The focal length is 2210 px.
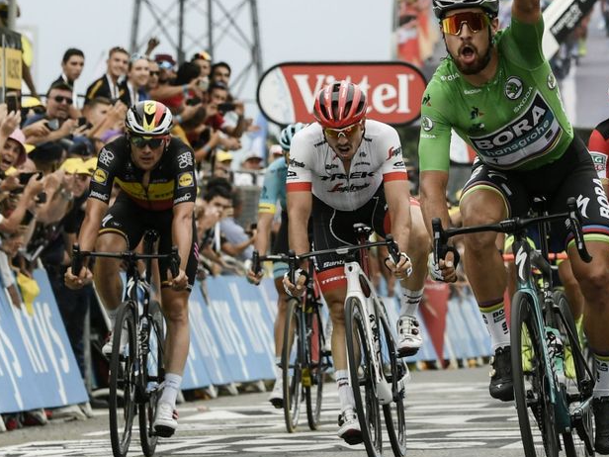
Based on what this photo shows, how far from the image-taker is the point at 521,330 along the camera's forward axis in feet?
28.1

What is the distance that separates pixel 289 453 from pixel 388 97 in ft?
54.7

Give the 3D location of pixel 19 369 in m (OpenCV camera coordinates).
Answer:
(-2.09, 1.03, 16.28)

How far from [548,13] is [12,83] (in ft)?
104

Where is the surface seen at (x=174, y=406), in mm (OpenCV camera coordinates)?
(-752, 1027, 12847)

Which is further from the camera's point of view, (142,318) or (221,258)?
(221,258)

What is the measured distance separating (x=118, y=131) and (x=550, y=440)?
1061 centimetres

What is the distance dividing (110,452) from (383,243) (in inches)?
89.9

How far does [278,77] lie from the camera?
93.9 feet

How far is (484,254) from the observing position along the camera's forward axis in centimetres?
968

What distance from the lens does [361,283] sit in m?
12.4

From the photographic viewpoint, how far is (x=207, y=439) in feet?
47.5

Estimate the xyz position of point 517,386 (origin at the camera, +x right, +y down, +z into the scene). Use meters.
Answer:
(0.80, 0.59, 8.33)

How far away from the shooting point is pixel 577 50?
52268mm

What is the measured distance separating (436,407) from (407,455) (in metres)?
5.35

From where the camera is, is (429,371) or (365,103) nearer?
(365,103)

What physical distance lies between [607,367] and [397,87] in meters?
19.2

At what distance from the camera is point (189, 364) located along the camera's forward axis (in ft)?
65.7

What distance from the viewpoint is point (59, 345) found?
17387 mm

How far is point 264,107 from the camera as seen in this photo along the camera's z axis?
2831 cm

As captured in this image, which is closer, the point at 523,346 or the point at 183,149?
the point at 523,346

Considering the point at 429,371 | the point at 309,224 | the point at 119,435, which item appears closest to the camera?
the point at 119,435

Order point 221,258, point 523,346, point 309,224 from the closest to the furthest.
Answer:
point 523,346
point 309,224
point 221,258
